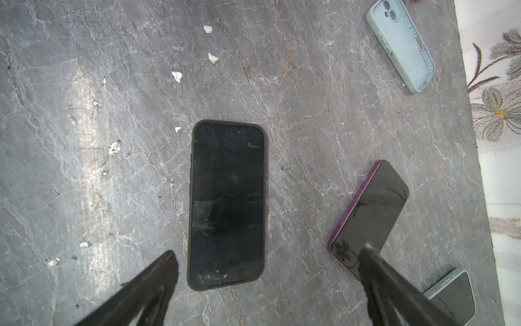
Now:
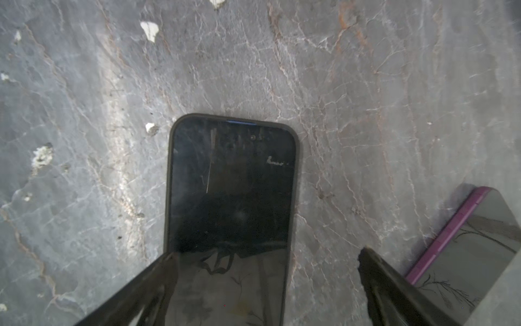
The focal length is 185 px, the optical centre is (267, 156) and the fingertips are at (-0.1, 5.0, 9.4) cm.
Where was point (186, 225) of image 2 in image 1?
[202, 184]
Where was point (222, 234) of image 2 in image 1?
[224, 189]
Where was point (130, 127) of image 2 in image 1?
[166, 129]
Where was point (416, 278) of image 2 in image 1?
[347, 218]
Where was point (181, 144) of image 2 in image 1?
[199, 136]
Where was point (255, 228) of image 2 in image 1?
[244, 185]
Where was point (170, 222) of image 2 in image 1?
[194, 182]
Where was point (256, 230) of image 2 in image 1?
[244, 186]
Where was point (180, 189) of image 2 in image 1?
[199, 162]
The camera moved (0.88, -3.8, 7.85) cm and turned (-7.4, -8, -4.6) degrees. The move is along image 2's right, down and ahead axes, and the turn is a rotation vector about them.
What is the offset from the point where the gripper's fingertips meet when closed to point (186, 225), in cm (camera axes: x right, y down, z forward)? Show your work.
Match in image 1: (202, 184)
Lens distortion: small
With the camera's turn undone = (202, 184) rotated by (7.4, 8, 4.6) degrees = (229, 155)
Shift in y = 155 − 225 = -70 px
Pixels from centre = 155 − 156 = -1 px
Depth = (focal length × move down − pixels from centre × move ahead) / shift = (185 × (-3.8) − (-1) × 7.85) / (-70) = (-703 − (-7.85)) / (-70) = -695.15 / (-70) = 9.9 cm
Right of the camera ≈ -4.4 cm
Down from the camera ≈ 3.5 cm
From the fingertips = (right, down, depth) − fingertips = (-4.4, 3.5, 9.9) − (-0.1, 5.0, 9.4) = (-4.3, -1.5, 0.5) cm
If I closed now, would that point be between the fingertips? maybe
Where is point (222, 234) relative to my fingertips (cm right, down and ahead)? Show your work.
Match in image 1: (224, 189)
Lens distortion: small
With the camera's turn undone = (224, 189) rotated by (7.4, 8, 4.6) degrees = (249, 162)
Shift in y = 162 − 234 = -72 px
Pixels from centre = 162 − 156 = 6 px
Depth = (focal length × move down − pixels from centre × move ahead) / shift = (185 × (-3.8) − 6 × 7.85) / (-72) = (-703 − 47.1) / (-72) = -750.1 / (-72) = 10.4 cm
Right of the camera ≈ -2.5 cm
Down from the camera ≈ 4.2 cm
From the fingertips = (right, down, depth) − fingertips = (-2.5, 4.2, 10.4) − (-0.1, 5.0, 9.4) = (-2.4, -0.8, 1.0) cm
If I closed now, would that point be between the fingertips? maybe
